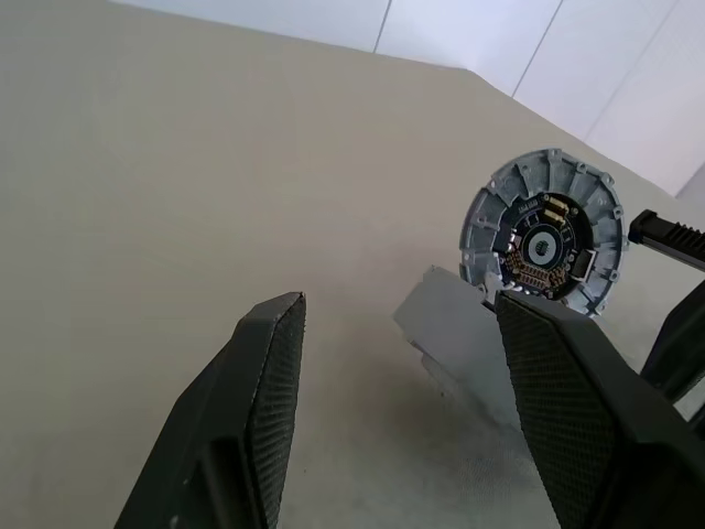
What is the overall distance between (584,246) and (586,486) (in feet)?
0.429

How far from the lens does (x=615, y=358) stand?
69 mm

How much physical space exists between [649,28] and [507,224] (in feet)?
3.385

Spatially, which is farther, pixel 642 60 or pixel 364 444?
pixel 642 60

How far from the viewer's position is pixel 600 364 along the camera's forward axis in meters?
0.067

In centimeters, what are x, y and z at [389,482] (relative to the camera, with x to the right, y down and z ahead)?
(1.3, 8.1, 16.2)

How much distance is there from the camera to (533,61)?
88.9 centimetres

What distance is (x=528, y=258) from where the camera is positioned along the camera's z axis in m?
0.177

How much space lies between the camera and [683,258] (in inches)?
6.31

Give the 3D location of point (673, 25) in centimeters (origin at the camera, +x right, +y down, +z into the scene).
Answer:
(66.8, -50.6, 90.8)

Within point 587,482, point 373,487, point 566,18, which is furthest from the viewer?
point 566,18

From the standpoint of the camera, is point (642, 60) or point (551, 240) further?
point (642, 60)

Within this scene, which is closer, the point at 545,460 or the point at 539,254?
the point at 545,460

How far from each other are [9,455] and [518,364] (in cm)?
14.7

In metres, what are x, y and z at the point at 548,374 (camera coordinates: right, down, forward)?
(0.034, 0.019, 0.078)

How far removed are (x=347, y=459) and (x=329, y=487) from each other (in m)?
0.013

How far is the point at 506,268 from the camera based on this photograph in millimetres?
179

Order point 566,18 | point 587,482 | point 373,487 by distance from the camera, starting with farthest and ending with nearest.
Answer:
point 566,18 > point 373,487 > point 587,482

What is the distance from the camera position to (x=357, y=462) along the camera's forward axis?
0.164m

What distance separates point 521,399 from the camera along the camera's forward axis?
0.090m

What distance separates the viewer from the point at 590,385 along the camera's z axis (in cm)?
6.5
